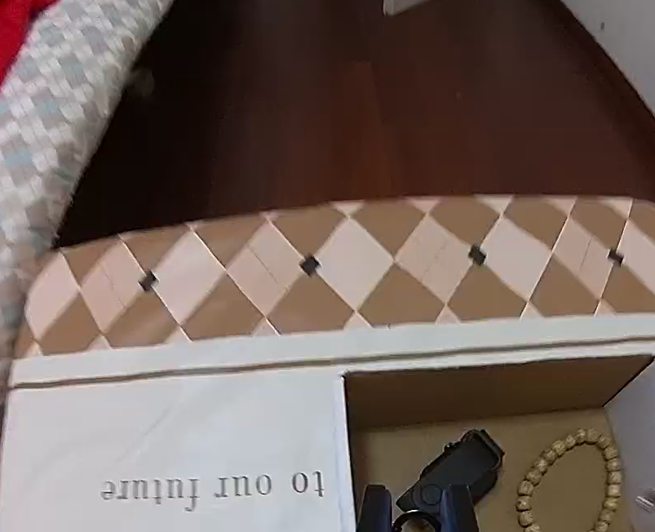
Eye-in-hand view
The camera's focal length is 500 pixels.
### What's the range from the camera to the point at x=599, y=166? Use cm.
About 112.5cm

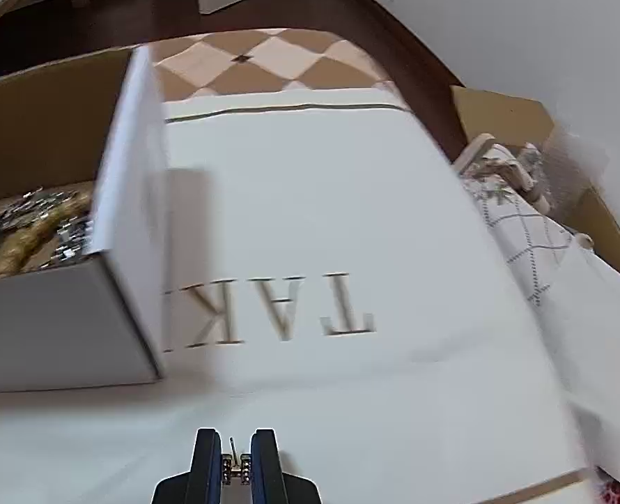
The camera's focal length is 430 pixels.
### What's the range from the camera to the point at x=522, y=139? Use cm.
About 71.4cm

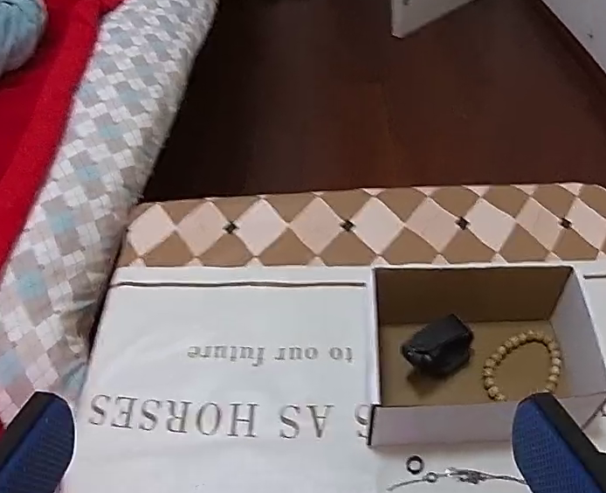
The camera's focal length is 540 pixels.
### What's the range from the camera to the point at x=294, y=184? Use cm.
About 130.5cm

